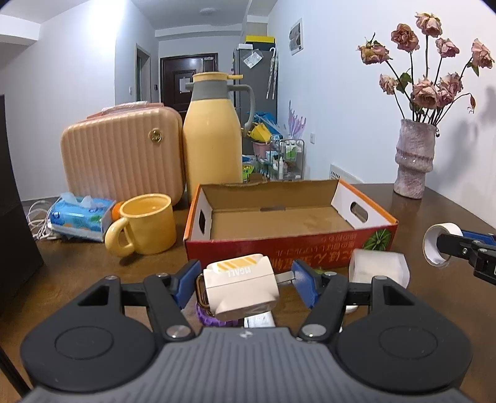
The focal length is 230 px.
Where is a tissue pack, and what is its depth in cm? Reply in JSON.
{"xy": [90, 223], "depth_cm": 37.4}
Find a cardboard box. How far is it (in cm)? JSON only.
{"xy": [314, 221], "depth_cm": 47.2}
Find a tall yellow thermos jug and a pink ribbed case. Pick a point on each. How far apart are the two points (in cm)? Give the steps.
Tall yellow thermos jug: at (212, 133), depth ≈ 47.4 cm
Pink ribbed case: at (111, 157), depth ≈ 44.3 cm
Gap across the image ≈ 23.3 cm
Depth gap = 47.4 - 44.3 = 3.1 cm
Total distance = √(gap across the image² + depth gap²) = √(23.3² + 3.1²) = 23.5 cm
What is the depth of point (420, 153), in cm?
52.4
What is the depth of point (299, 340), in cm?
5.6
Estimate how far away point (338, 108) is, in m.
1.395
